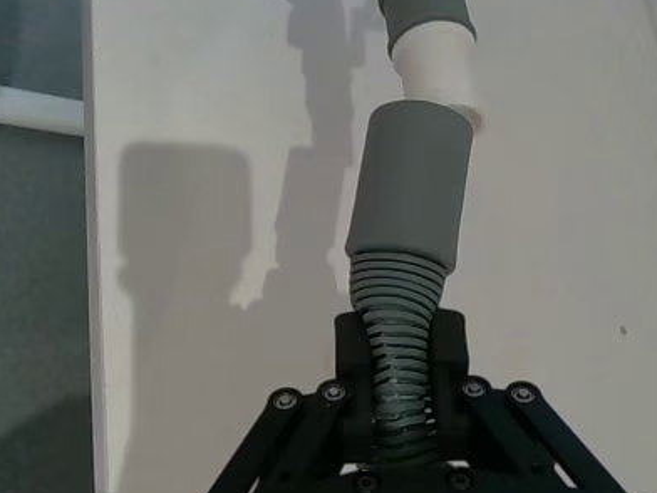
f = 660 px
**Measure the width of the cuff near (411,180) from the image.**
Around 2.8 cm across.

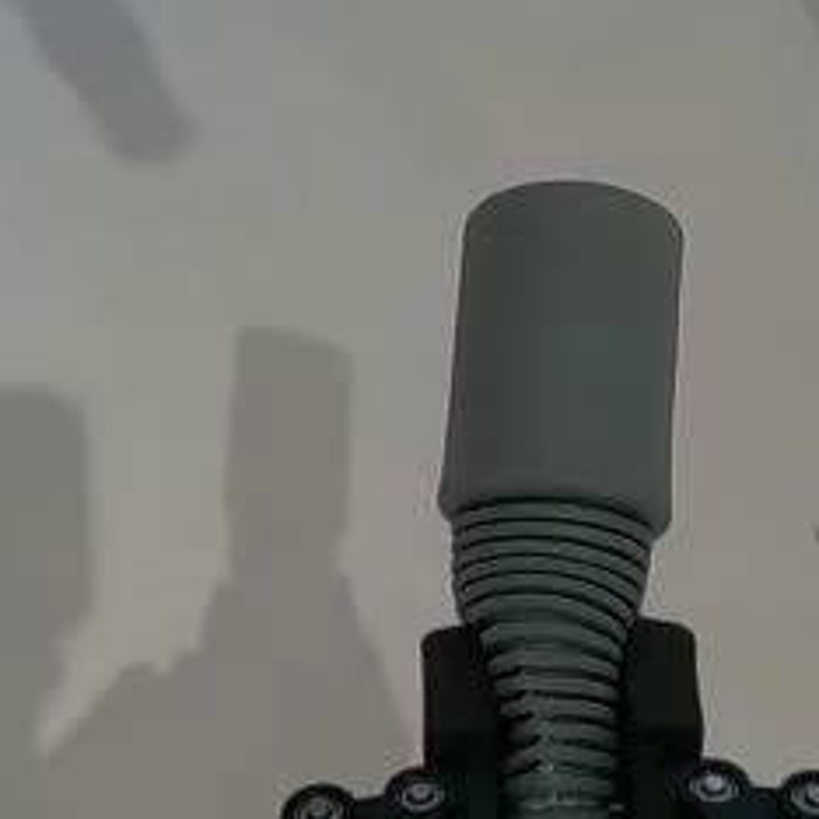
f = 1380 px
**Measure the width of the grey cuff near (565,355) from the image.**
Around 2.8 cm across.

